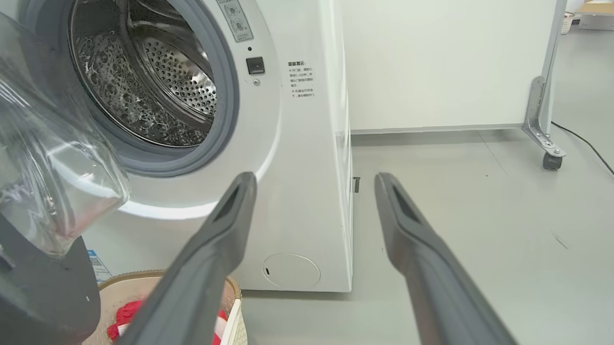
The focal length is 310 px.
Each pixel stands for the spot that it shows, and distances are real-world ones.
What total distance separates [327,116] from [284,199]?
0.486 ft

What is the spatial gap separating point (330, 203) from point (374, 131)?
0.630 meters

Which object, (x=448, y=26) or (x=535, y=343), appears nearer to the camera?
(x=535, y=343)

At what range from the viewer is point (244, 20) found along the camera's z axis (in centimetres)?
35.4

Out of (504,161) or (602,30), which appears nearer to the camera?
(504,161)

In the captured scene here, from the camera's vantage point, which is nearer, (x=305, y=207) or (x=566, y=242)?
(x=305, y=207)

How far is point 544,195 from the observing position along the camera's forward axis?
2.541 feet

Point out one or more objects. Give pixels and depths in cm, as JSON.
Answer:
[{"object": "washing machine", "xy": [304, 191], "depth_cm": 45.1}]

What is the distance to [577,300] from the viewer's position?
52.5 centimetres

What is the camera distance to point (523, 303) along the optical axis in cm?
53.5

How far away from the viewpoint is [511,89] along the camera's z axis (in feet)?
2.926

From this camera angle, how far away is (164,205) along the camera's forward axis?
51.7cm

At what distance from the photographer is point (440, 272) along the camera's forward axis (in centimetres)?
7.2

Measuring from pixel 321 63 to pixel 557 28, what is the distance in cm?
81.9

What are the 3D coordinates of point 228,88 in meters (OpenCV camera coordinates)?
(-0.102, -0.110, 0.397)

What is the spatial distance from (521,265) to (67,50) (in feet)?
2.964

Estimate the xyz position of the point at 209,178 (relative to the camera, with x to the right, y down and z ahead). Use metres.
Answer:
(-0.155, 0.009, 0.480)

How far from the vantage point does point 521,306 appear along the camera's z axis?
0.532 m
